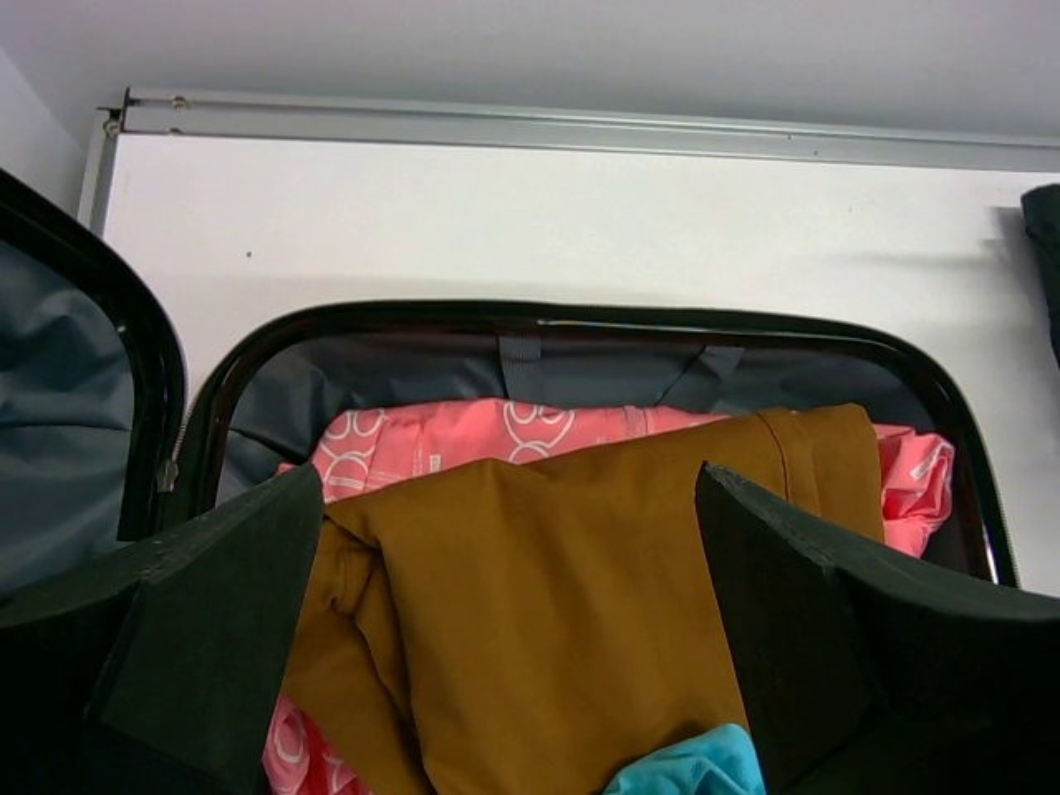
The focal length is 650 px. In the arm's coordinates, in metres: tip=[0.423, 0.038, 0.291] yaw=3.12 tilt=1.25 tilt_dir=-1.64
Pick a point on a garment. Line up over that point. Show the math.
Garment: at (461, 583)
Spot straight below the gripper: (478, 564)
Offset right in the image ~ -0.007 m
Offset up in the image ~ -0.009 m
Image right, in the arm's axes = (cos(yaw), sin(yaw)) = (cos(3.12), sin(3.12)) = (-1.000, 0.022)
Image up, in the arm's axes = (-sin(yaw), cos(yaw)) = (-0.022, -1.000)
Move = offset right * image right + offset up * image up = -0.007 * (-1.000, 0.022) + (-0.009) * (-0.022, -1.000) = (0.007, 0.009) m
New position = tip + move = (0.423, 0.038) + (0.007, 0.009) = (0.430, 0.047) m
Distance to move = sqrt(0.007**2 + 0.009**2) = 0.011 m
Lined up already (within 0.02 m)? 0.011 < 0.02, so yes
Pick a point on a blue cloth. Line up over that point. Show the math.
Blue cloth: at (716, 762)
Spot straight below the gripper: (478, 564)
Offset right in the image ~ 0.107 m
Offset up in the image ~ -0.084 m
Image right, in the arm's axes = (cos(yaw), sin(yaw)) = (cos(3.12), sin(3.12)) = (-1.000, 0.022)
Image up, in the arm's axes = (-sin(yaw), cos(yaw)) = (-0.022, -1.000)
Move = offset right * image right + offset up * image up = 0.107 * (-1.000, 0.022) + (-0.084) * (-0.022, -1.000) = (-0.105, 0.086) m
New position = tip + move = (0.423, 0.038) + (-0.105, 0.086) = (0.318, 0.124) m
Distance to move = sqrt((-0.105)**2 + 0.086**2) = 0.136 m
Lined up already (within 0.02 m)? 0.136 >= 0.02, so no
